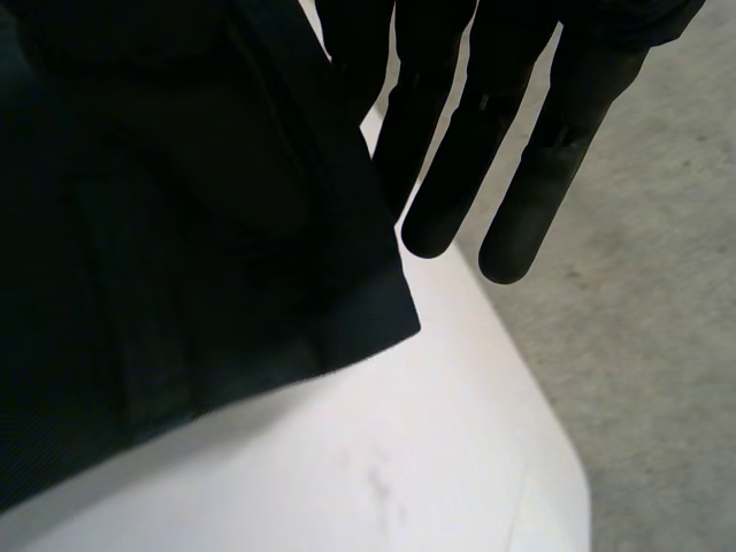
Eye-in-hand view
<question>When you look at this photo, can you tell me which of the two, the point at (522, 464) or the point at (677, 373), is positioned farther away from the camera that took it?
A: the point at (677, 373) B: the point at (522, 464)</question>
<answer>A: the point at (677, 373)</answer>
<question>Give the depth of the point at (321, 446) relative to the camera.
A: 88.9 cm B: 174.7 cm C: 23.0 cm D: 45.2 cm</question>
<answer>C: 23.0 cm</answer>
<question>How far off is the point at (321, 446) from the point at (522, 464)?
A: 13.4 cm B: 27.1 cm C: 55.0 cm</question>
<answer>B: 27.1 cm</answer>
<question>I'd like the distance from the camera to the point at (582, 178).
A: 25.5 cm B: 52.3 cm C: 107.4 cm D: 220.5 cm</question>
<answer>B: 52.3 cm</answer>
